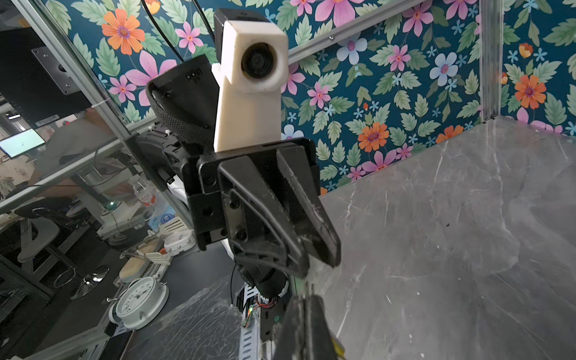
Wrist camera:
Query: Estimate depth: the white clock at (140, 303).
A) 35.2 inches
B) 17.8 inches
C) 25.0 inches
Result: C
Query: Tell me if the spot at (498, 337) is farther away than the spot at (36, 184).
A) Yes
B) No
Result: B
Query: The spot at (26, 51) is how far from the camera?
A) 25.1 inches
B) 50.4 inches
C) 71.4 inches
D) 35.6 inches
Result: A
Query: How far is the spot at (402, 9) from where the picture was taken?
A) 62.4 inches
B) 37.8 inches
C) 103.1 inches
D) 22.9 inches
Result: D
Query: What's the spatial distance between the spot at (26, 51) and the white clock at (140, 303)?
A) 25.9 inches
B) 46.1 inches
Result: A
